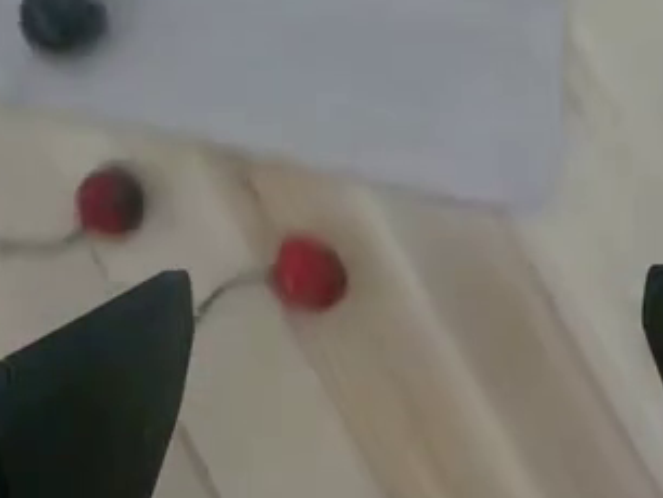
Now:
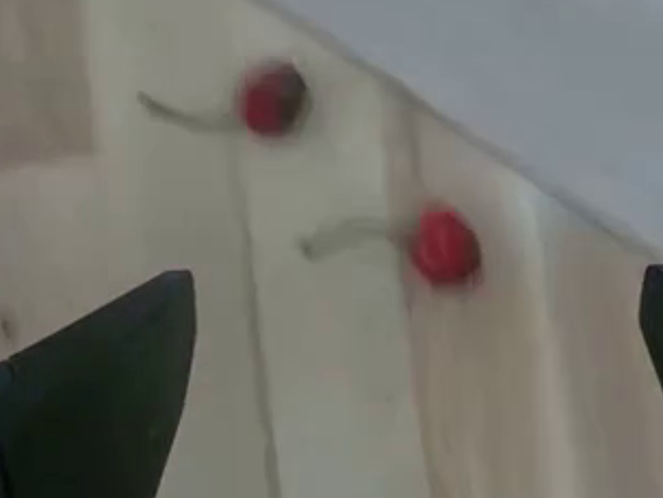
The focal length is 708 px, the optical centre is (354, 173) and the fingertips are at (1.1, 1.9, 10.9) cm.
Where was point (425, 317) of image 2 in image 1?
[317, 343]
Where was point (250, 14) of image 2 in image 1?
[67, 135]
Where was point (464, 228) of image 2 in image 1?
[321, 250]
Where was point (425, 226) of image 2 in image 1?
[283, 260]
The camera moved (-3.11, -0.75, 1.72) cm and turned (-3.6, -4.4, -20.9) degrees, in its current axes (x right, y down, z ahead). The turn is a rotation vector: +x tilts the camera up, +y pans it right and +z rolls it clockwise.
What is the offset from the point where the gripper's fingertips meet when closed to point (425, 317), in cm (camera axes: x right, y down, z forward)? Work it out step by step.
Match in image 1: (317, 343)
Lens distortion: small
With the camera's turn undone = (317, 343) rotated by (3.6, 4.4, 20.9) degrees = (321, 283)
Parallax in x = 321 − 425 = -104 px
Pixels from centre = 321 − 354 = -33 px
Depth = (focal length × move right − pixels from centre × move ahead) ÷ parallax = (708 × (-3.11) − (-33) × 1.72) ÷ (-104) = (-2201.88 − (-56.76)) ÷ (-104) = -2145.12 ÷ (-104) = 20.6 cm
Right of the camera = (x − centre x) × depth ÷ focal length = (425 − 354) × 20.6 ÷ 708 = 2.1 cm
Down from the camera = (y − centre y) × depth ÷ focal length = (317 − 173) × 20.6 ÷ 708 = 4.2 cm
From the fingertips = (right, down, depth) − fingertips = (2.1, 4.2, 20.6) − (1.1, 1.9, 10.9) = (1.0, 2.3, 9.7) cm
Between the fingers? no
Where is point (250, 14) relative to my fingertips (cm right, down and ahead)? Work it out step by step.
Match in image 1: (67, 135)
Lens distortion: small
With the camera's turn undone = (67, 135) rotated by (3.6, 4.4, 20.9) degrees = (164, 4)
Parallax in x = 164 − 250 = -86 px
Pixels from centre = 164 − 354 = -190 px
Depth = (focal length × move right − pixels from centre × move ahead) ÷ parallax = (708 × (-3.11) − (-190) × 1.72) ÷ (-86) = (-2201.88 − (-326.8)) ÷ (-86) = -1875.08 ÷ (-86) = 21.8 cm
Right of the camera = (x − centre x) × depth ÷ focal length = (250 − 354) × 21.8 ÷ 708 = -3.2 cm
Down from the camera = (y − centre y) × depth ÷ focal length = (14 − 173) × 21.8 ÷ 708 = -4.9 cm
From the fingertips = (right, down, depth) − fingertips = (-3.2, -4.9, 21.8) − (1.1, 1.9, 10.9) = (-4.3, -6.8, 10.9) cm
Between the fingers? no
